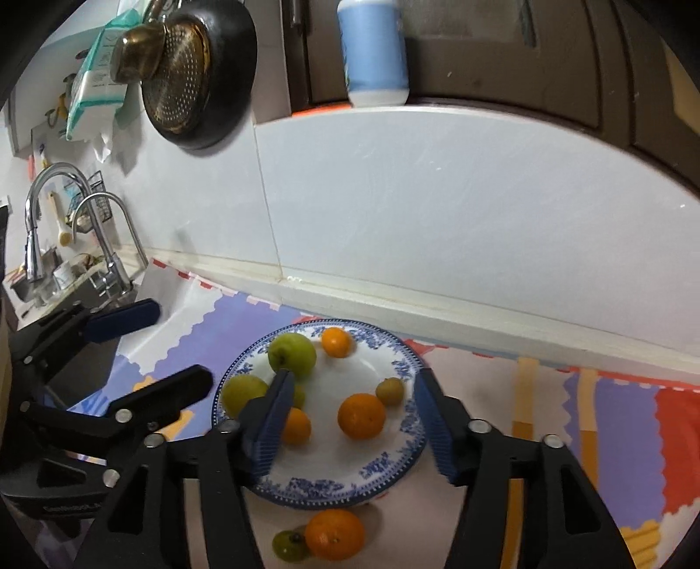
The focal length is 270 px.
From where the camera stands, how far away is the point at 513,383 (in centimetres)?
23.8

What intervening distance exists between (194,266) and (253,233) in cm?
18.2

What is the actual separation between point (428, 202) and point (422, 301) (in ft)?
0.364

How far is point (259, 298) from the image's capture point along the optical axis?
382mm

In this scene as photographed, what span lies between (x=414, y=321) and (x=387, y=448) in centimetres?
14.1

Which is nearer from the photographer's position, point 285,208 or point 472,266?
point 472,266

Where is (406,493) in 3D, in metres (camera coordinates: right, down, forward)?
(0.042, 0.155, 0.173)

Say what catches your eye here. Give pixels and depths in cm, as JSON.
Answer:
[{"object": "counter", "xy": [525, 420], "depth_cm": 20.7}, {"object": "plate", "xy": [396, 475], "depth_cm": 17.7}]

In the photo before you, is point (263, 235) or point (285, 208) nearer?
point (285, 208)

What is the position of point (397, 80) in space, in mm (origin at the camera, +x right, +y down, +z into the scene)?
(38, -197, 179)

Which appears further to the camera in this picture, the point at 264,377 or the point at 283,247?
the point at 283,247

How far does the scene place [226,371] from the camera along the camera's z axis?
270 mm

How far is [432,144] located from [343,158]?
0.277ft

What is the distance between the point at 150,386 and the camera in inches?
3.30

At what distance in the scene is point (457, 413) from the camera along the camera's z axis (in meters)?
0.082

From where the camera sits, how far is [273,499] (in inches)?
6.40

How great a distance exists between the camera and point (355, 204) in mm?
254

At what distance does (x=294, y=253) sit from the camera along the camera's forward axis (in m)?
0.327
